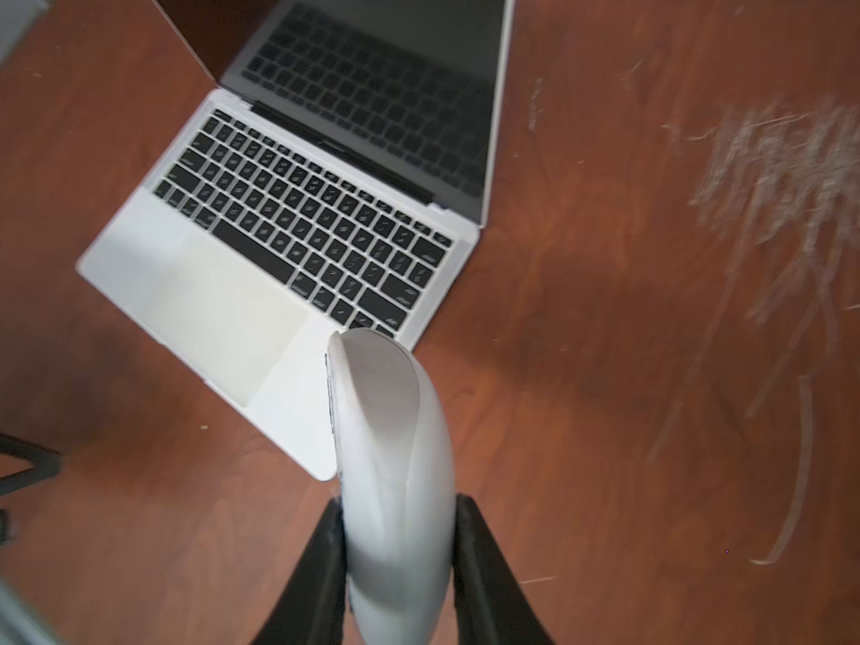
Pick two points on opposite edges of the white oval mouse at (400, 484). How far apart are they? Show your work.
Actual span ≈ 2.5 cm
Edge pixels: (341, 490), (454, 480)
Span in the image = √((454 − 341)² + (490 − 480)²) = 113 px
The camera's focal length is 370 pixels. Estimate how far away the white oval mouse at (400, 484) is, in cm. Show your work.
Depth = focal length × actual span ÷ span in the image = 370 × 2.5 ÷ 113 = 8.2 cm
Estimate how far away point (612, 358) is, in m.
0.266
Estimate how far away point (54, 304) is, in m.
0.353
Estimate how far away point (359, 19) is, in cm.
21.2
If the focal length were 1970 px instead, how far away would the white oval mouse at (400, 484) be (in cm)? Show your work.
Depth = focal length × actual span ÷ span in the image = 1970 × 2.5 ÷ 113 = 43.6 cm
